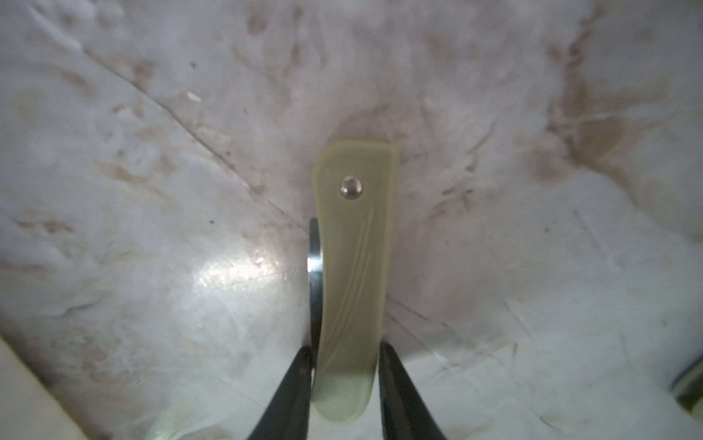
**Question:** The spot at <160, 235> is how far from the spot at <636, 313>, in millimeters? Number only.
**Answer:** 164

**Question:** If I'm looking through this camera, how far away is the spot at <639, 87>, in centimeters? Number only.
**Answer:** 6.1

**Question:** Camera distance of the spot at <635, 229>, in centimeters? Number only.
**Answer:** 7.5

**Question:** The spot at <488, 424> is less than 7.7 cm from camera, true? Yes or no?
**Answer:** No.

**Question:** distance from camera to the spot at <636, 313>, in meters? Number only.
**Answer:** 0.088

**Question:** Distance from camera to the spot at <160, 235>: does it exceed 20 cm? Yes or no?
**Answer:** No.

